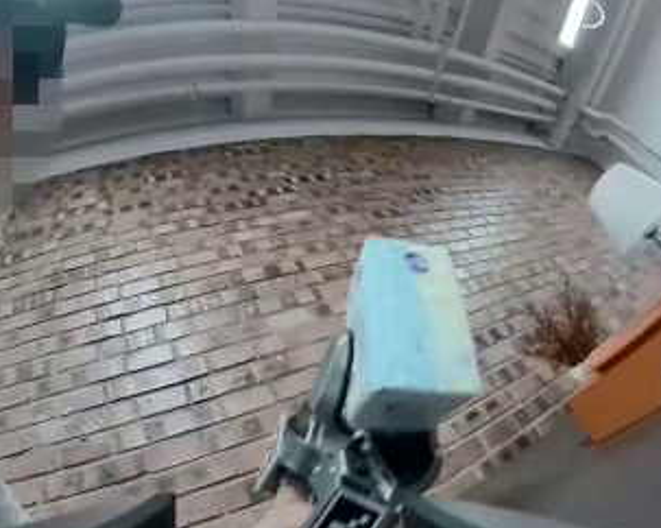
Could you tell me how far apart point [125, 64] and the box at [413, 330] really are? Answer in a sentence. The straight-line distance between point [125, 64] and the box at [413, 330] is 1.79 metres.
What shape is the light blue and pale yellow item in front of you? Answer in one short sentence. It is a rectangular block shape, like a box.
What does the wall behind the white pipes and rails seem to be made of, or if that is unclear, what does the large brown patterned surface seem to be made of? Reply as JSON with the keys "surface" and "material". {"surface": "large brown patterned surface", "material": "brick"}
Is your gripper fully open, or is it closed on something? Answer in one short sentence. My gripper is closed on something.
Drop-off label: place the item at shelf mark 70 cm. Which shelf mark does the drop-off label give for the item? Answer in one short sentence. The label gives the shelf mark as 70 cm.
